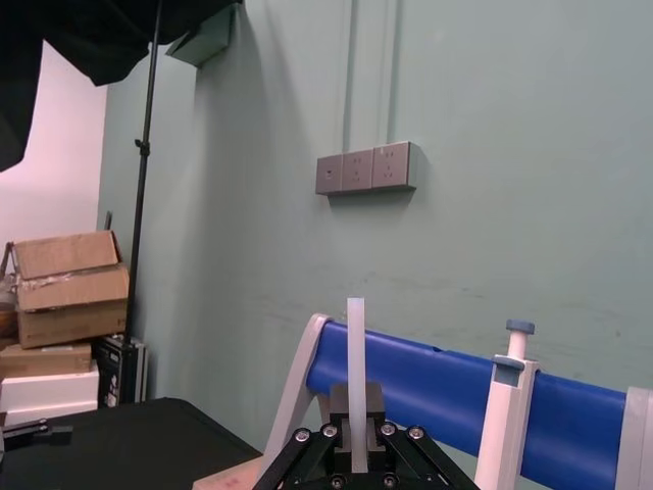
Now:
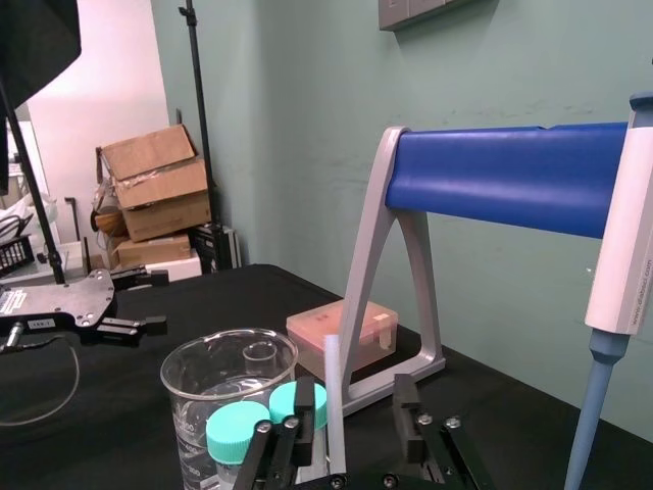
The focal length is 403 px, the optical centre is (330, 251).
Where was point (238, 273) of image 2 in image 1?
[141, 410]
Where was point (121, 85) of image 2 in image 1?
[54, 180]
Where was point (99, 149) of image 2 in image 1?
[11, 244]
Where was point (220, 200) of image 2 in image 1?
[136, 310]
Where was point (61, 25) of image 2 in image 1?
[9, 132]
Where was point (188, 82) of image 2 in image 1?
[126, 190]
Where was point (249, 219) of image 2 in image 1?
[164, 336]
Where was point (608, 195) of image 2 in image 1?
[483, 421]
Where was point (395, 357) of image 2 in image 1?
out of view
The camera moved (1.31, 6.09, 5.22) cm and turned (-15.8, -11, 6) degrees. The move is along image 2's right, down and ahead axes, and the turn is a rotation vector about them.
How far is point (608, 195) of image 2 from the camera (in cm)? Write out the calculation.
Same point in image 1: (483, 421)
Lens distortion: small
With the camera's turn undone = (483, 421) rotated by (15.8, 11, -6) degrees = (577, 290)
Shift in y = 290 - 195 = 95 px
Pixels from centre = 290 - 251 = 39 px
Depth = (focal length × move down - pixels from centre × move ahead) / shift = (403 × 6.09 - 39 × 5.22) / 95 = (2454.27 - 203.58) / 95 = 2250.69 / 95 = 23.7 cm
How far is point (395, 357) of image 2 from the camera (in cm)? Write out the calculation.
Same point in image 1: out of view, so can't triangulate
Depth by eye ≈ 50.6 cm
